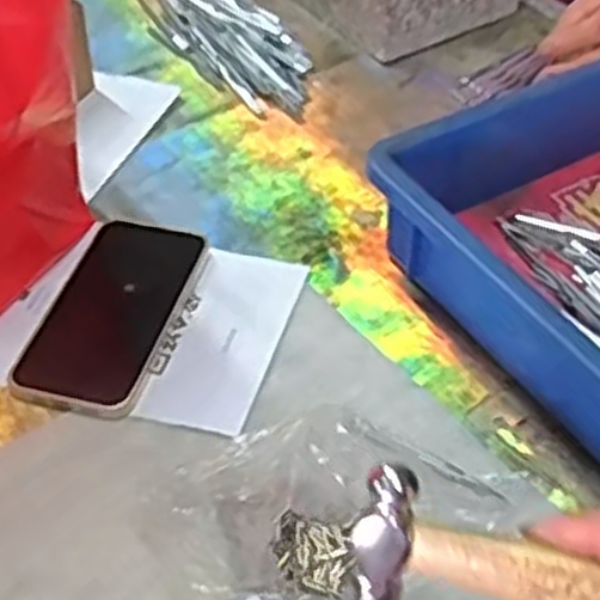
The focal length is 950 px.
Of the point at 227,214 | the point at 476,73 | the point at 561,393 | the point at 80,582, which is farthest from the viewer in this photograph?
the point at 476,73

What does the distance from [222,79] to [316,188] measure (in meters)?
0.145

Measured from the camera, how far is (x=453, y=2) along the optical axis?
0.778 m

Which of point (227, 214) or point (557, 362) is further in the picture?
point (227, 214)

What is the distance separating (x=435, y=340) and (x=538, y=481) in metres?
0.109

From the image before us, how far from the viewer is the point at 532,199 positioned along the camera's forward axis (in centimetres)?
64.9

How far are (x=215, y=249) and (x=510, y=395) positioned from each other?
0.207m

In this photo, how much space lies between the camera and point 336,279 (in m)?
0.599

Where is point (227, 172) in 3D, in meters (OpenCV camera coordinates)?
(-0.050, -0.088, 0.663)

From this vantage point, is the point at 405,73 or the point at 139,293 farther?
the point at 405,73

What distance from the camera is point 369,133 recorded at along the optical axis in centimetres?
70.1

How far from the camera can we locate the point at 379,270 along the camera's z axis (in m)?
0.600

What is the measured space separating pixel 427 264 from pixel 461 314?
0.120 ft

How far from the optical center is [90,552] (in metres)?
0.461

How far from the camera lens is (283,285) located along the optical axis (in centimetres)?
59.0

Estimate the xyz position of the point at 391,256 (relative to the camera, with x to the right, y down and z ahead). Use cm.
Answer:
(5.8, -2.8, 60.9)

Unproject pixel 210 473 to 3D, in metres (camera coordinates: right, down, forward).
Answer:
(-0.043, 0.084, 0.457)

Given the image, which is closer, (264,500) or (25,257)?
(264,500)

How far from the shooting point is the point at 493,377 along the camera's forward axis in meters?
0.544

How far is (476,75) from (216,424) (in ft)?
1.293

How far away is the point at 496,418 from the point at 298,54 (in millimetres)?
368

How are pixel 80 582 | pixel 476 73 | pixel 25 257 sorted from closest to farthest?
pixel 80 582 → pixel 25 257 → pixel 476 73

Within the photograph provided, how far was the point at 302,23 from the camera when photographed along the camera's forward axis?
81.2cm
